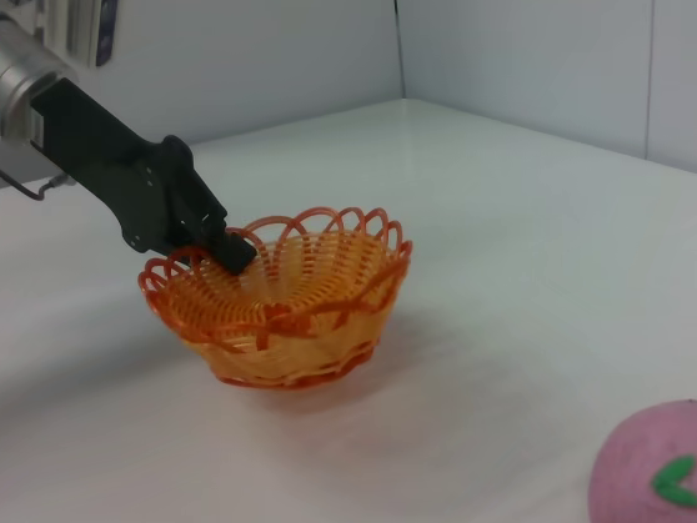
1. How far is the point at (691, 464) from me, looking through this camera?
24 cm
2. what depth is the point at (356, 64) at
100 cm
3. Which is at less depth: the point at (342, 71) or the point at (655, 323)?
the point at (655, 323)
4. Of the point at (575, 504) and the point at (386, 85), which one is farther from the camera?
the point at (386, 85)
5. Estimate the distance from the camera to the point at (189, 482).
34 cm
